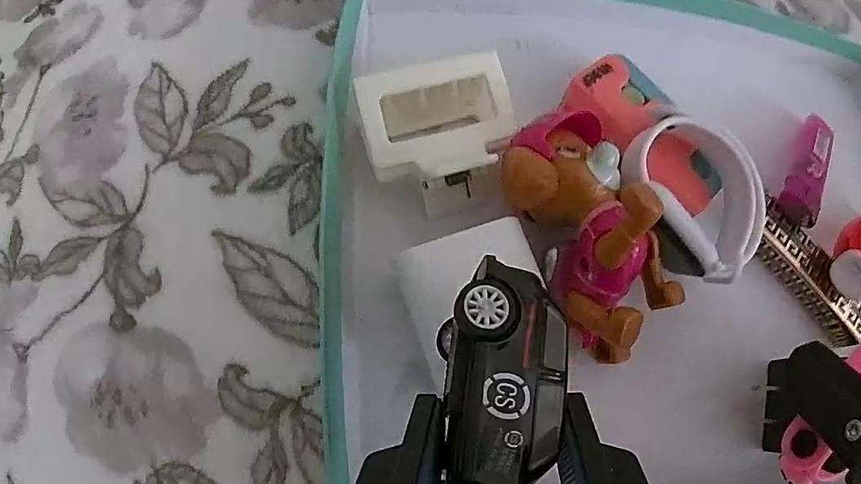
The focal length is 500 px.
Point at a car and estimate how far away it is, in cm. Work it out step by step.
Location: (503, 344)
Edge pixels: (446, 417), (561, 419)
Span in pixels = sqrt((561 - 446)**2 + (419 - 417)**2) = 115 px
True span ~ 2.4 cm
Depth = focal length * true span / span in pixels = 500 * 2.4 / 115 = 10.4 cm
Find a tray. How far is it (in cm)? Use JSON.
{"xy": [752, 71], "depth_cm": 21.9}
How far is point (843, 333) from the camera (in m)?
0.182
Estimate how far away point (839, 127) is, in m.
0.224
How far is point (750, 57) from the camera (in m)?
0.221
